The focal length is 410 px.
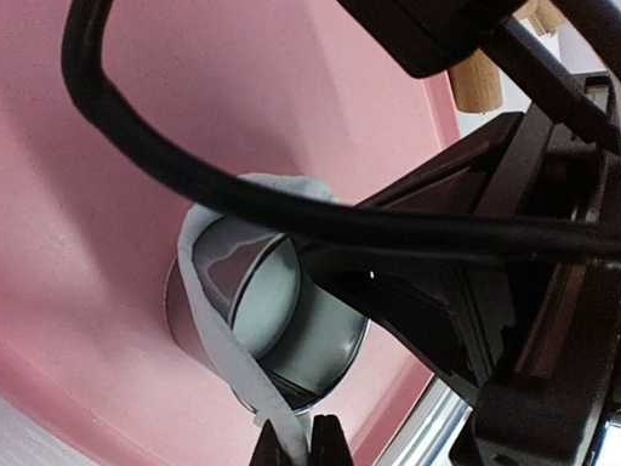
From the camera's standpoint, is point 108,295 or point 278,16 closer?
point 108,295

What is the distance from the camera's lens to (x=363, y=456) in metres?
0.22

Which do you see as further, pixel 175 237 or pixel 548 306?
pixel 175 237

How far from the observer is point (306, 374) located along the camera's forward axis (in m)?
0.14

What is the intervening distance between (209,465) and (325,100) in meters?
0.15

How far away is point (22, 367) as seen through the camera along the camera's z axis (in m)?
0.09

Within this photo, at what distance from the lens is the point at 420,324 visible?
11.8 cm

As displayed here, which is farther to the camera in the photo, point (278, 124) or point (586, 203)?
point (278, 124)

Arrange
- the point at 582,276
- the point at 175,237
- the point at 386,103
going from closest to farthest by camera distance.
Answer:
the point at 582,276 < the point at 175,237 < the point at 386,103

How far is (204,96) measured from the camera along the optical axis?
0.12 meters

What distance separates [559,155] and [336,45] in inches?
4.28

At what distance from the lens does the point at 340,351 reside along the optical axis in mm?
138

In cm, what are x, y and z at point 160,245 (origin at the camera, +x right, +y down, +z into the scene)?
(-4.4, 0.4, 11.6)

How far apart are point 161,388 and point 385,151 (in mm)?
138

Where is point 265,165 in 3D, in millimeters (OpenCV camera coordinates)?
(-16, -23, 139)

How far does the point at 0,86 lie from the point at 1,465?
0.348 feet

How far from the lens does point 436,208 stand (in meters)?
0.08

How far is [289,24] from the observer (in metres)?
0.14

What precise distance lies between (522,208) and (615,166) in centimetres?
2.3

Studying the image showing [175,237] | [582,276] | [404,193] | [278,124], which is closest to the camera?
[582,276]

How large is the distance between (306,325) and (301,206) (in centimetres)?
9.8

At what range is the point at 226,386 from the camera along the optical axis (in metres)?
0.14

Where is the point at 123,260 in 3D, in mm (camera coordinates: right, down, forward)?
(-53, 8, 108)
